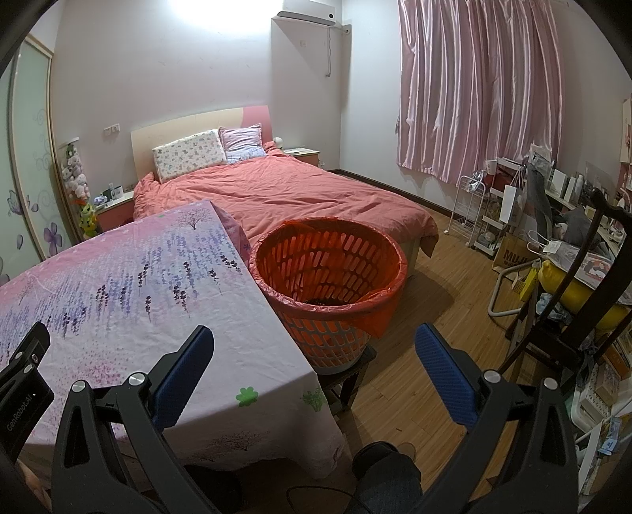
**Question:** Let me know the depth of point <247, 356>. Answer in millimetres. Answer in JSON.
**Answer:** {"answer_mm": 239}

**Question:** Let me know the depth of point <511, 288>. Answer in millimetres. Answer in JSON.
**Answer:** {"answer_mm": 1290}

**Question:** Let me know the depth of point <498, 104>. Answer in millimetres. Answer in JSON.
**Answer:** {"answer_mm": 1312}

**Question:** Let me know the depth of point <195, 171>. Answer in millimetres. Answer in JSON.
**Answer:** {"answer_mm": 1872}

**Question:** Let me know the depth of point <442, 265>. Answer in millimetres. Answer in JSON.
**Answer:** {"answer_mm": 1535}

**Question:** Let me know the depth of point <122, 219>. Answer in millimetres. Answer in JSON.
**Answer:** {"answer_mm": 1608}

